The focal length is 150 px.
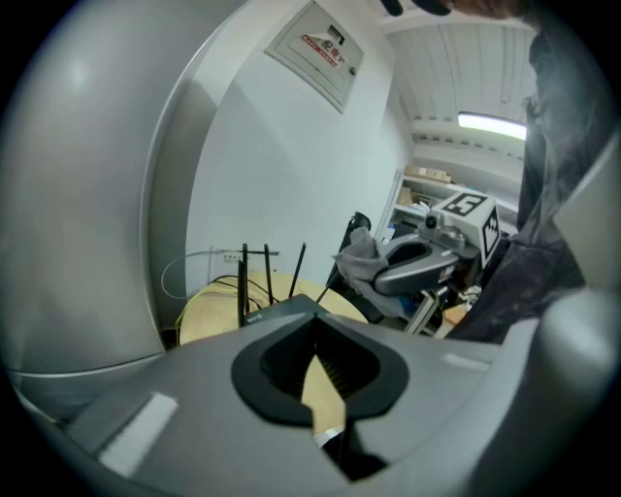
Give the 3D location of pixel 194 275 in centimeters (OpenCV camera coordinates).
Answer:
(-45.6, 11.1, 46.5)

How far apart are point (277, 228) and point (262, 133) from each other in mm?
393

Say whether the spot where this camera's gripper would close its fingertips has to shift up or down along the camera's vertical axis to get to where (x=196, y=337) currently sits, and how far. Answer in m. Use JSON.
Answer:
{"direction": "down", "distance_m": 0.148}

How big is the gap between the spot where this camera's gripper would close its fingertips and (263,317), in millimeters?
279

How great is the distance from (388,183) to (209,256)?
6.599 ft

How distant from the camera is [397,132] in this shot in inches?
54.80

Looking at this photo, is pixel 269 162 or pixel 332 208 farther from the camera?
pixel 332 208

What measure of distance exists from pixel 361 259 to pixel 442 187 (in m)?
2.107

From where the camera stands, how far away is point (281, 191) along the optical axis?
0.593 m

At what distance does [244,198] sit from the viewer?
50.1 centimetres

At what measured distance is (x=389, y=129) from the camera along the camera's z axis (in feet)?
4.094

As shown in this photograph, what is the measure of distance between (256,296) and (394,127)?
2131mm

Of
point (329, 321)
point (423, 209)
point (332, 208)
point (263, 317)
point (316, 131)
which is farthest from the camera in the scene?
point (423, 209)

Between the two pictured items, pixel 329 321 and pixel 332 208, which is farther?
pixel 332 208

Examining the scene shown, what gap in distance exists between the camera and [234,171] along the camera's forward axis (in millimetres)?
442

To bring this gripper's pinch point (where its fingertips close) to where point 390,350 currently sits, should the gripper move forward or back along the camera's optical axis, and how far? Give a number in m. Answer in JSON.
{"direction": "back", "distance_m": 0.054}

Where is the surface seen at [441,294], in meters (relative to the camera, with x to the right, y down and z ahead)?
(0.172, 0.065, 0.155)

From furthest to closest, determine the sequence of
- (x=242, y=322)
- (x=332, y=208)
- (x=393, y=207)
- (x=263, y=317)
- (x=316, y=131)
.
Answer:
(x=393, y=207), (x=332, y=208), (x=316, y=131), (x=263, y=317), (x=242, y=322)

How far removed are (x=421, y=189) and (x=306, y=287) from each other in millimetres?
2246

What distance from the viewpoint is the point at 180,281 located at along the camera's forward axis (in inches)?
17.34

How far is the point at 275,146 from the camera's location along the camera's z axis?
49.4 centimetres

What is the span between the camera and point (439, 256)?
135 mm

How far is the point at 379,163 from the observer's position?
1.331 metres

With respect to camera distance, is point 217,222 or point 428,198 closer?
point 217,222

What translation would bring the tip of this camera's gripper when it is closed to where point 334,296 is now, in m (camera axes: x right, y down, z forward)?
(0.081, 0.162, 0.494)

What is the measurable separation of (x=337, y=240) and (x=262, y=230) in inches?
21.39

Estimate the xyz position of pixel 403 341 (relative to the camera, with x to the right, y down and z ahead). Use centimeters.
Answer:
(4.7, 5.0, 6.2)
